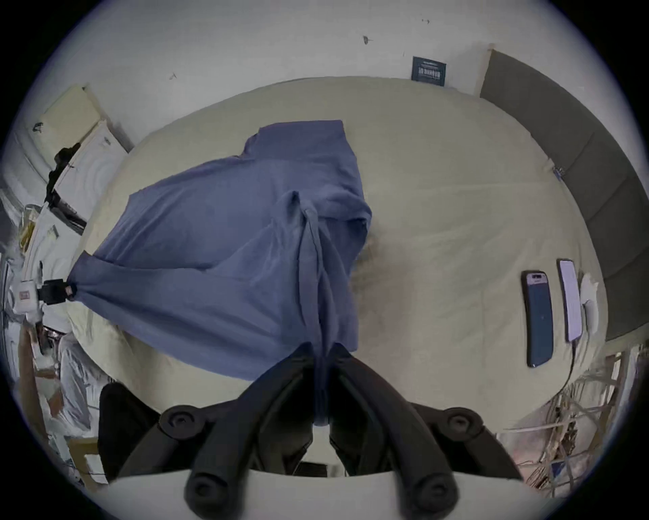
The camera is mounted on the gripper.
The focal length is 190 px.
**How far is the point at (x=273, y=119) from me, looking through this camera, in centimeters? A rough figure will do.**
41 centimeters.

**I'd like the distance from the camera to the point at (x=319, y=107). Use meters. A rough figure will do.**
0.41 meters.

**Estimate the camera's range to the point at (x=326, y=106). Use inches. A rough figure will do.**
16 inches.

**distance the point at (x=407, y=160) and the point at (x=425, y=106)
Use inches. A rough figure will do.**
13 inches.

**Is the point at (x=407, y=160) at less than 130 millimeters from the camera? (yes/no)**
No.

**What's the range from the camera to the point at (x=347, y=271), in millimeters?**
228 millimeters.

